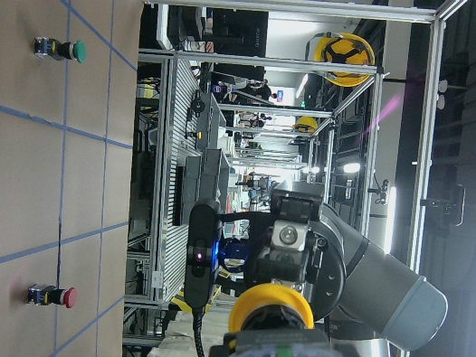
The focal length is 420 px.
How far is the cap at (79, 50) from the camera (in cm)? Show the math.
True span ≈ 3.8 cm
Endpoints: (79, 40), (79, 62)
Span in the image = 62 - 40 = 22 px
Depth = focal length · true span / span in the image = 420 · 3.8 / 22 = 72.5 cm
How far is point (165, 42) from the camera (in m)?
1.792
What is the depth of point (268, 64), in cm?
182.4
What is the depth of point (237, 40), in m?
2.260
